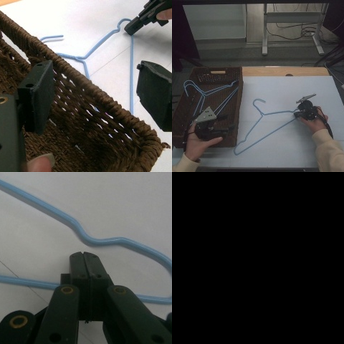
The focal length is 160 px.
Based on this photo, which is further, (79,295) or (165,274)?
(165,274)

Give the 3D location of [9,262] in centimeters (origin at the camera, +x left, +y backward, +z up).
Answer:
(5.7, -11.1, -0.4)

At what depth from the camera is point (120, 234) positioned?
122 mm

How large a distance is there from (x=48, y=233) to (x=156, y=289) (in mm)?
88

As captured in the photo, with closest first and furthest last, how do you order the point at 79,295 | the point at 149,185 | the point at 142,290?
the point at 79,295
the point at 142,290
the point at 149,185

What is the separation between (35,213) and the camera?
0.398 ft

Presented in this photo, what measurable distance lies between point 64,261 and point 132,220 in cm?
6.2

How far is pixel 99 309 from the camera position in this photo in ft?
0.245

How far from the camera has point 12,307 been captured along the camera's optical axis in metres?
0.104

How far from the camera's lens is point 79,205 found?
4.94 inches

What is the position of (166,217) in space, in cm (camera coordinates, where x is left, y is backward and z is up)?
(-6.2, -12.7, 3.1)

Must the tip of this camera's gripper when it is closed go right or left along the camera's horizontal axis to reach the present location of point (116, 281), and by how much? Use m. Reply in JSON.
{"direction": "right", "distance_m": 0.025}

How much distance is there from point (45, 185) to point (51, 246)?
0.055 meters

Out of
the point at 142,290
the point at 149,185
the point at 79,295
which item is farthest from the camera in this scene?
the point at 149,185

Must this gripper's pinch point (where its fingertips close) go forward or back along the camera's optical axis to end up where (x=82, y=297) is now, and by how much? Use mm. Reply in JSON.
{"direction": "back", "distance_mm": 39}

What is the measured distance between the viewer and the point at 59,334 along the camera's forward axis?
4.5 centimetres

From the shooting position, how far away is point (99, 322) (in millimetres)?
105

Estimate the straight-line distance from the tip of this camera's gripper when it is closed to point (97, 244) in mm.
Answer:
21

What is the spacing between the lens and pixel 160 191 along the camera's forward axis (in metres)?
0.133

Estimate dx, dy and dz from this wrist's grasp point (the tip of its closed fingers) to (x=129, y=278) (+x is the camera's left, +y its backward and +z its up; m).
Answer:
(-0.034, -0.001, -0.008)

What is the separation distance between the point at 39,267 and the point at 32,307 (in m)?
0.029

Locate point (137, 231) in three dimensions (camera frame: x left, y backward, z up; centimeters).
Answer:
(-3.8, -12.3, 2.0)

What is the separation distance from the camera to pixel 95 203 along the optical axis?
0.415ft

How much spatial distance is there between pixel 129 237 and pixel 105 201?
1.39 inches

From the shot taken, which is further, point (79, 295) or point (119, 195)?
point (119, 195)
